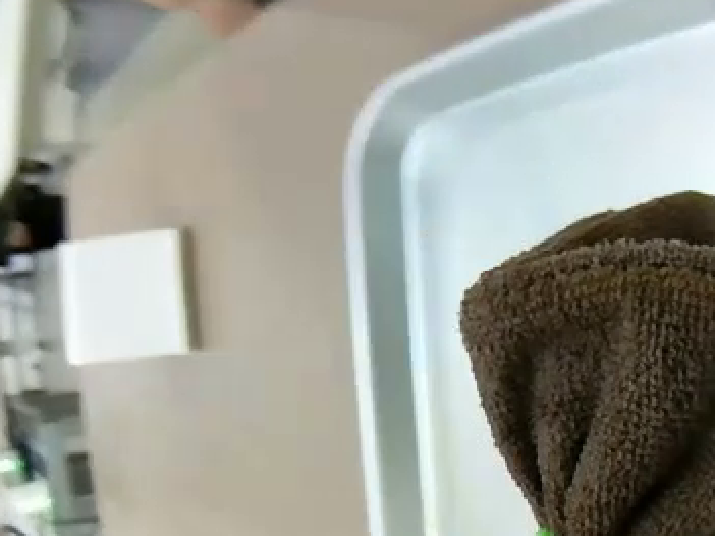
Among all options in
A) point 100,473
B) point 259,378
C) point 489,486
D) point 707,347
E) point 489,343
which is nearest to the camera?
point 707,347

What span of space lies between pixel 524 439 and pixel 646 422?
26mm

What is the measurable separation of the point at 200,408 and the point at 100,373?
35.3 centimetres

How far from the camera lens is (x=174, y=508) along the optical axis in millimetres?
719

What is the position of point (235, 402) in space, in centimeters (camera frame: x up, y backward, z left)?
(-10.2, -56.5, 9.6)

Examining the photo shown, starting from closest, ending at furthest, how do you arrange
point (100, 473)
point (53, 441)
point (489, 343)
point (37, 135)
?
point (489, 343) → point (100, 473) → point (37, 135) → point (53, 441)

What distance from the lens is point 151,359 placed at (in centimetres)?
73.4

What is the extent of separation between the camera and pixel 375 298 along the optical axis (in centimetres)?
37.4

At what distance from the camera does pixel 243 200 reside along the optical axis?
1.763 feet

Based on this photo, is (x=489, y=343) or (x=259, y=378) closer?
(x=489, y=343)

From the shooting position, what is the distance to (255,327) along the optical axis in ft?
1.731

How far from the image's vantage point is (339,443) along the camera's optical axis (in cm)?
44.3

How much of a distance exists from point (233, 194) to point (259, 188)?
0.044 m

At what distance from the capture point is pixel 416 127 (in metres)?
0.367

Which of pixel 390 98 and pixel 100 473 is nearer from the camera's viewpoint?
pixel 390 98

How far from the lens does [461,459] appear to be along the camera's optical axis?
1.151ft

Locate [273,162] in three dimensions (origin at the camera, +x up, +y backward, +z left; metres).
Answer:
(0.072, -0.498, 0.057)

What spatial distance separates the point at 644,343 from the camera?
105 mm

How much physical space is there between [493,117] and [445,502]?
19.1 centimetres

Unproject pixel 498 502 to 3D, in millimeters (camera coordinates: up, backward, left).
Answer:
(-109, -330, -65)

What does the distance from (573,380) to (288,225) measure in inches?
15.00

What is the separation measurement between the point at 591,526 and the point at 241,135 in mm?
469

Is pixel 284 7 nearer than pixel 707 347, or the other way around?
pixel 707 347
